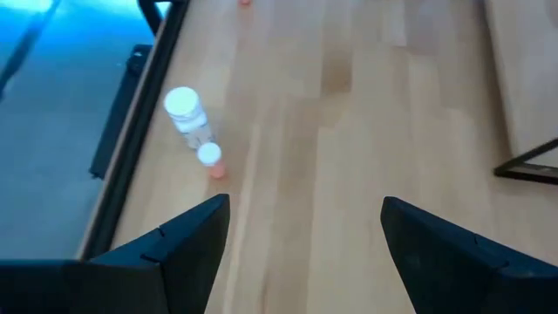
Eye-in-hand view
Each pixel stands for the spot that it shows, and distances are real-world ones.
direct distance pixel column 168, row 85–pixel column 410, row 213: 42.7 centimetres.
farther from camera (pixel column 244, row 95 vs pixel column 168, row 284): Pixel column 244, row 95.
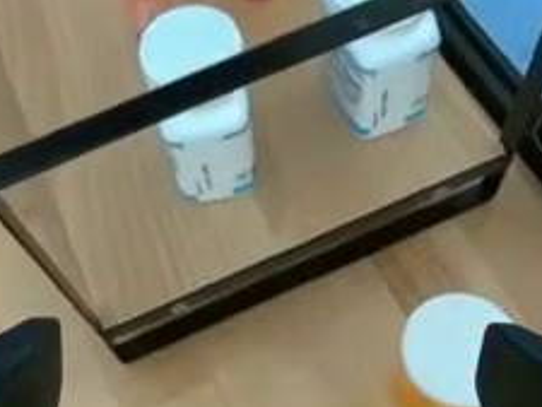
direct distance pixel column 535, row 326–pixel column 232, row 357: 14.2 centimetres.
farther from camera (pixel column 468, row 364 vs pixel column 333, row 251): Pixel column 333, row 251.
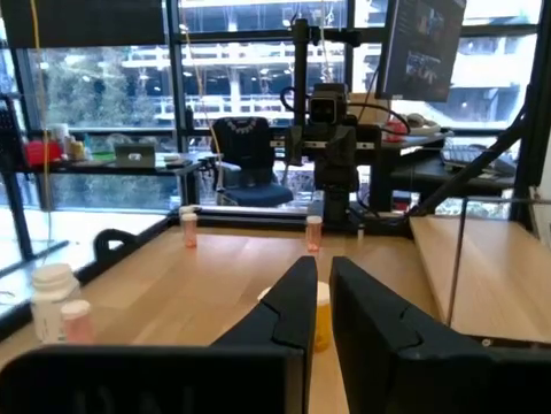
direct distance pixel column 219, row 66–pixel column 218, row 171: 85.8 centimetres.
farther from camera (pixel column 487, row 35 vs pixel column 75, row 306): Pixel column 487, row 35.
